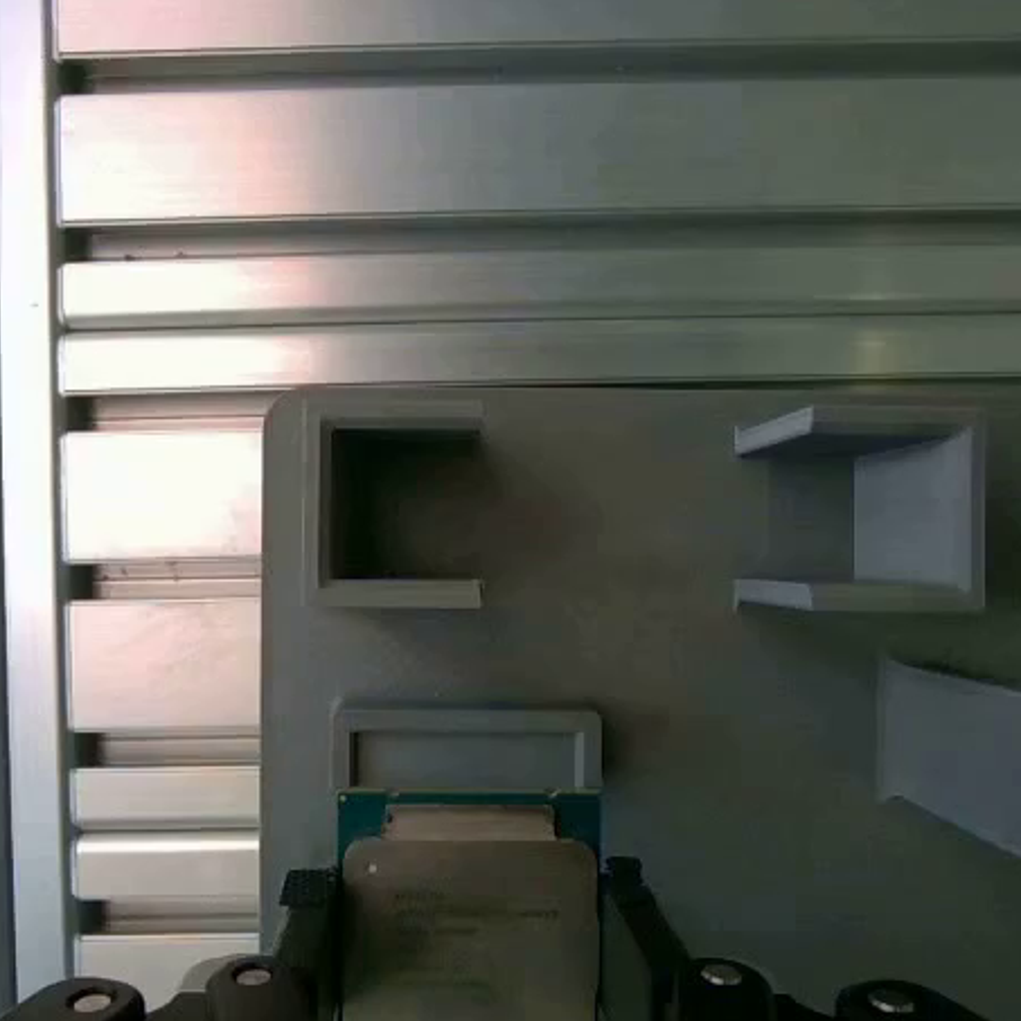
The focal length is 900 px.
Could you tell me the width of the shallow grey cpu holder at (875, 487) in inches? Digits only. 2
Where along the depth axis is the shallow grey cpu holder at (875, 487), counting from the camera in inches? Digits only. 8
